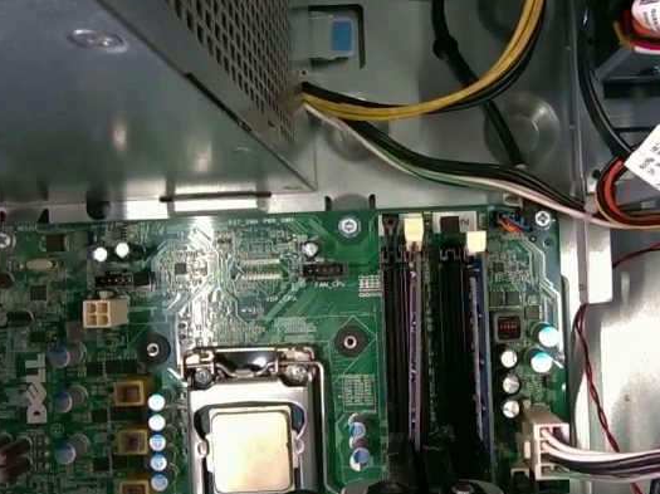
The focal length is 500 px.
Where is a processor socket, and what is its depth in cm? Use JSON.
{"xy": [252, 446], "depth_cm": 18.3}
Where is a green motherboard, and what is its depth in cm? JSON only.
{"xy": [239, 265], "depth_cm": 19.0}
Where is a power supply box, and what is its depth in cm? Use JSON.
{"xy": [126, 63], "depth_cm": 6.8}
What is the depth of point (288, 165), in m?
0.148
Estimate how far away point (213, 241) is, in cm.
19.0
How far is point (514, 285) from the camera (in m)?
0.188
